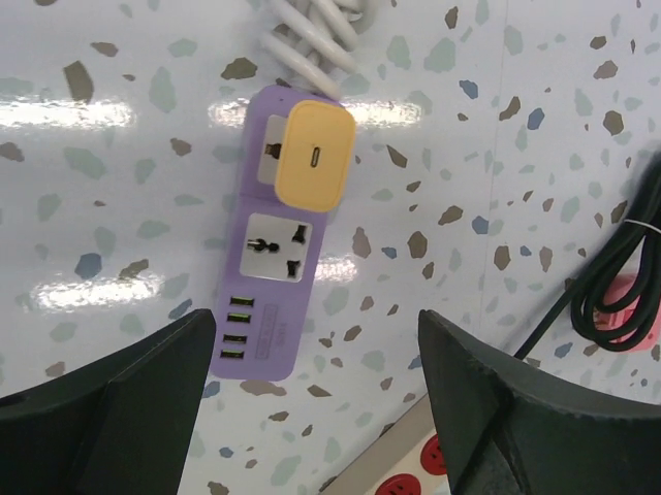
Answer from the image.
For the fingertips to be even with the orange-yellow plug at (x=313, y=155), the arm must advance 5.5 centimeters.
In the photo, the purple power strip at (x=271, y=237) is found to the left of the gripper.
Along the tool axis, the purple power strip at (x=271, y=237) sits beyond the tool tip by 6.5 centimeters.
